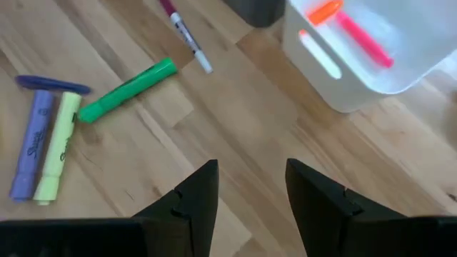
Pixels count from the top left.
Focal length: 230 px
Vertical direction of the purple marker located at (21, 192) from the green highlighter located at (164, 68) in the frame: down
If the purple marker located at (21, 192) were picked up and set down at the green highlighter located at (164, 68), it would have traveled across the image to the right.
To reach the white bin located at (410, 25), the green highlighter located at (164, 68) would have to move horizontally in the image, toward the right.
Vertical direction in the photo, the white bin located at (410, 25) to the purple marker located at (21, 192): down.
